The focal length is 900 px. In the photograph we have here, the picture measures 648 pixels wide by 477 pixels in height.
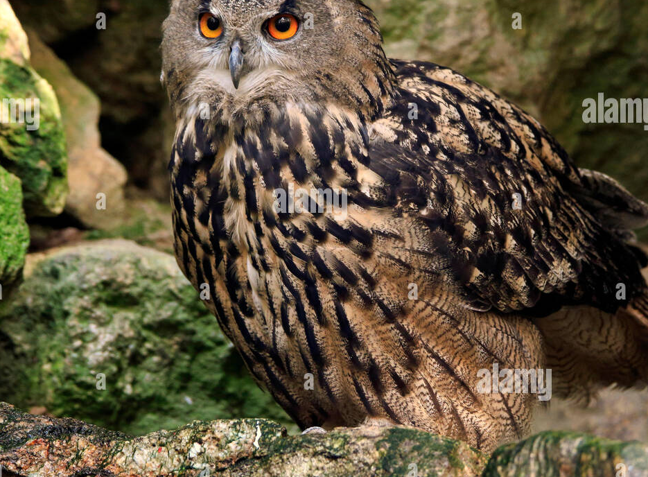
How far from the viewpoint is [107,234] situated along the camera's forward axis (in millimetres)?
4464

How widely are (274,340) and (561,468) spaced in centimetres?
111

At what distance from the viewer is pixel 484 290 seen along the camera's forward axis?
2.96 meters

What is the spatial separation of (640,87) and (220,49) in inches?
117

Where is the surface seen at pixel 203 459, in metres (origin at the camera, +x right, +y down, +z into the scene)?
(-0.32, 0.59, 2.41)

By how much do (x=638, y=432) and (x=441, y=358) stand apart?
2327mm

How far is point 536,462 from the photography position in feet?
7.02

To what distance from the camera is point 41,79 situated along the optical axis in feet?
12.2

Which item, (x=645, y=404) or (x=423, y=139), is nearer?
(x=423, y=139)

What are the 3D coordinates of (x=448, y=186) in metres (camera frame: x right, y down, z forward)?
(0.40, -0.17, 2.90)

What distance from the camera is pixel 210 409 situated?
4199 millimetres

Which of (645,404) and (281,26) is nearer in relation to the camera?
(281,26)

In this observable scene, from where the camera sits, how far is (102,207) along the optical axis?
14.8ft

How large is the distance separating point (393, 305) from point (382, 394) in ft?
1.03

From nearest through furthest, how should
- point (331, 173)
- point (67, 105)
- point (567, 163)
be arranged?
point (331, 173), point (567, 163), point (67, 105)

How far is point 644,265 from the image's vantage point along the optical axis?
12.3 feet

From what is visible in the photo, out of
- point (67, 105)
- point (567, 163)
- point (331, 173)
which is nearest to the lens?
point (331, 173)

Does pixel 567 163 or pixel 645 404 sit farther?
pixel 645 404

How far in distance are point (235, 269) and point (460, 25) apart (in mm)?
2424

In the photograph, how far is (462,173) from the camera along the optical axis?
295 centimetres

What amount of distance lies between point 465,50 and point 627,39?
3.00ft

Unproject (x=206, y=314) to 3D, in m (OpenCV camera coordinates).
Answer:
(-0.55, 0.36, 4.20)

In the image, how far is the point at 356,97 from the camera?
2881 millimetres
